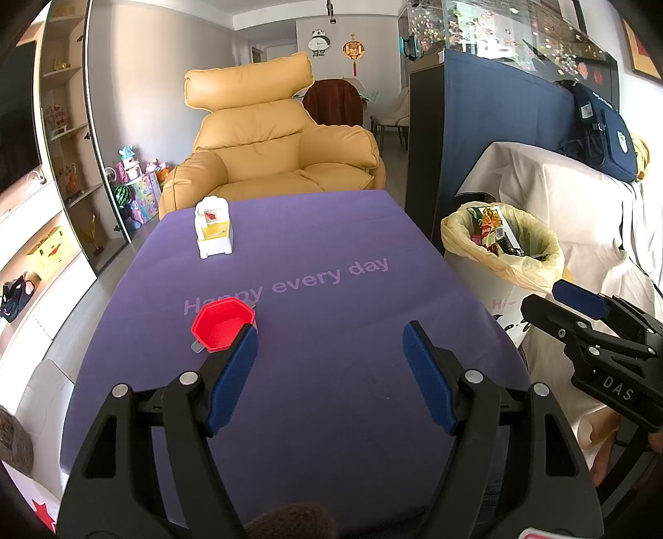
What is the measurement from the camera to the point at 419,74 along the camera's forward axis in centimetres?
70.9

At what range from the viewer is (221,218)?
0.415 metres

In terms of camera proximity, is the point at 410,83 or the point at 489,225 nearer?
the point at 489,225

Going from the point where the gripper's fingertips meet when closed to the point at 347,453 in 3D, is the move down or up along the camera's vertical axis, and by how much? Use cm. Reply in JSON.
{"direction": "down", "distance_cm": 11.9}

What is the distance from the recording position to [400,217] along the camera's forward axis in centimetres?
48.1

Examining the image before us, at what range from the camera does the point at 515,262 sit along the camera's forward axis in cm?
30.1

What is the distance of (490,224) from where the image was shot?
0.380 m

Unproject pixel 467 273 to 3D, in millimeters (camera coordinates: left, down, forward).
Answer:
(-224, 14, 369)

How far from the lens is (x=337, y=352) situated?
0.819ft

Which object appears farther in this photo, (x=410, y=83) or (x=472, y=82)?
(x=410, y=83)

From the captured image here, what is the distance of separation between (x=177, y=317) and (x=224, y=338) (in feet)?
0.279

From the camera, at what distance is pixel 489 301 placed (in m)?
0.354

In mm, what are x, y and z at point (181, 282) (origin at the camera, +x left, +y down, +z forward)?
(221, 26, 336)

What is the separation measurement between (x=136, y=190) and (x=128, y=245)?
494 millimetres

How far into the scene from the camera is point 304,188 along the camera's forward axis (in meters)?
0.740

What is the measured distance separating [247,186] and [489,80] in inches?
32.89

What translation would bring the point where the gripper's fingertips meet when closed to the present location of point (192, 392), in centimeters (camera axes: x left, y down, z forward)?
(4.3, 0.6, -6.6)

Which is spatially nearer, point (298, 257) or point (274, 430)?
point (274, 430)

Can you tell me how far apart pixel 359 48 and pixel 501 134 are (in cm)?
416.8

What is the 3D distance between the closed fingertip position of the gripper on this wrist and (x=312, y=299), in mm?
182

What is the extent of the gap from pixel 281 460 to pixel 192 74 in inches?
55.02

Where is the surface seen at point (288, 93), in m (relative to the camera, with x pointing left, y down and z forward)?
(0.201, -0.845, 1.043)

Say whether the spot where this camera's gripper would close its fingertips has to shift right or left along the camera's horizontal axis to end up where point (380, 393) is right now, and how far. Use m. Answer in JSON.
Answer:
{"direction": "right", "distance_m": 0.048}

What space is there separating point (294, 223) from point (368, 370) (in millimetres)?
309

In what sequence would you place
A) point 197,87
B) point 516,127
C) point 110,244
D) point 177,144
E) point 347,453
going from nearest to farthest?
point 347,453 < point 516,127 < point 197,87 < point 110,244 < point 177,144

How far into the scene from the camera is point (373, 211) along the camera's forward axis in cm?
50.0

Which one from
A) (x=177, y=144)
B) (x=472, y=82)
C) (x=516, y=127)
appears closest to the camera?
(x=472, y=82)
